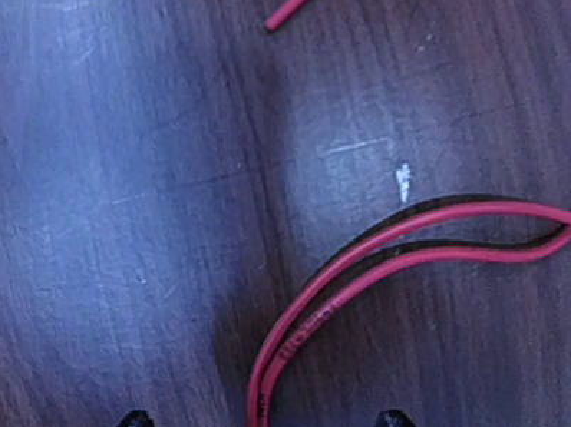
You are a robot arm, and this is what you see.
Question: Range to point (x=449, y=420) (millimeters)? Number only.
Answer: 129

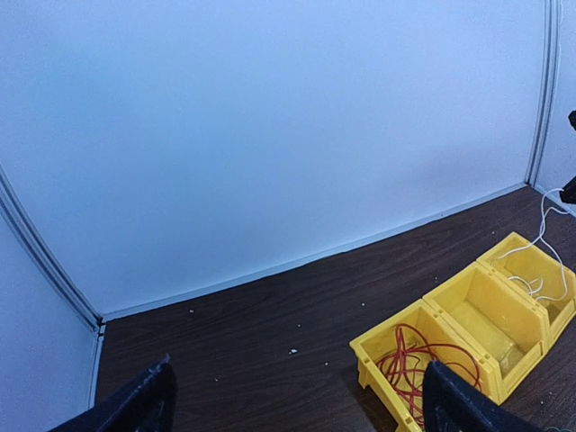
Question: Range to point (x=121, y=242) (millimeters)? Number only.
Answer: 488

